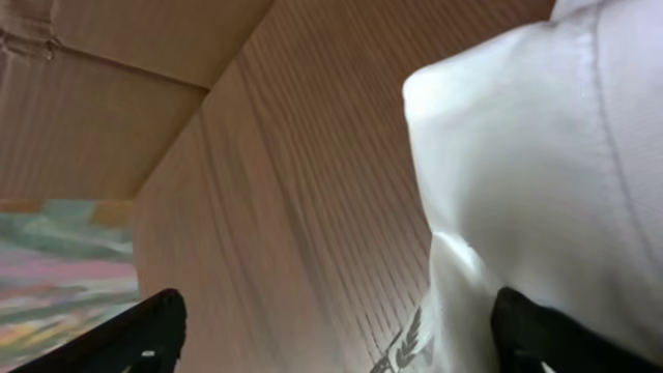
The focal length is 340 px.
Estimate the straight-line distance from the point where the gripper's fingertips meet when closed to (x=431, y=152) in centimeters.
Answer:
8.8

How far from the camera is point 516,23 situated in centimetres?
13.8

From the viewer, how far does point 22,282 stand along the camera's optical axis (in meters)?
0.518

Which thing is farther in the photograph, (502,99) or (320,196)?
(320,196)

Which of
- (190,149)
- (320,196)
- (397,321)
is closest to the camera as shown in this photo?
(397,321)

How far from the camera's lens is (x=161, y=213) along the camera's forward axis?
1.111ft

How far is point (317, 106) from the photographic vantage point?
208 millimetres

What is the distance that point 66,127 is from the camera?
29.1 centimetres

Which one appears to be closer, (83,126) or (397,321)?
(397,321)

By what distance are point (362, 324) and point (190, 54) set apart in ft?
0.788

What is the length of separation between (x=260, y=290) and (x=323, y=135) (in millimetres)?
115

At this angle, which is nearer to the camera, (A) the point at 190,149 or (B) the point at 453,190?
(B) the point at 453,190

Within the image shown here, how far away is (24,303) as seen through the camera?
22.97 inches

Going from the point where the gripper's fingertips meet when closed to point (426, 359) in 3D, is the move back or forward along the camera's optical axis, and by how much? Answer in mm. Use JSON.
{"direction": "forward", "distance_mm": 54}

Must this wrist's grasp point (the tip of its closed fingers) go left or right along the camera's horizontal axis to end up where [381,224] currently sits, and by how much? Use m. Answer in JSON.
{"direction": "right", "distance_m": 0.024}

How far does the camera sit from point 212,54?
0.897ft

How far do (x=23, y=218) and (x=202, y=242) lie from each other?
10.53 inches

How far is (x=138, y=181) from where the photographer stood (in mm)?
383

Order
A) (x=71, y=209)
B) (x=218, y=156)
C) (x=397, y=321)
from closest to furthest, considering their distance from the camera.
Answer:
(x=397, y=321)
(x=218, y=156)
(x=71, y=209)

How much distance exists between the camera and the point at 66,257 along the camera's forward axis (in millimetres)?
496

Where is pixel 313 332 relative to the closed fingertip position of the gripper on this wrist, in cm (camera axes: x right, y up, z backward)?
(-1.3, -5.2, -10.2)

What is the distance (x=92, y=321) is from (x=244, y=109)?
0.844 metres

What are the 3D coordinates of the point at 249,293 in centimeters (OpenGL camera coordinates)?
(-6.3, -7.6, -23.9)

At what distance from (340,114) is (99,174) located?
30.3cm

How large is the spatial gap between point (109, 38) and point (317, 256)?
8.35 inches

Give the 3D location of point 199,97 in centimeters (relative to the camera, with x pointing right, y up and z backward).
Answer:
(-12.6, 8.1, -30.7)

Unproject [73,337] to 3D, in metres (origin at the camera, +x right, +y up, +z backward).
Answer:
(-0.682, -0.389, -0.859)
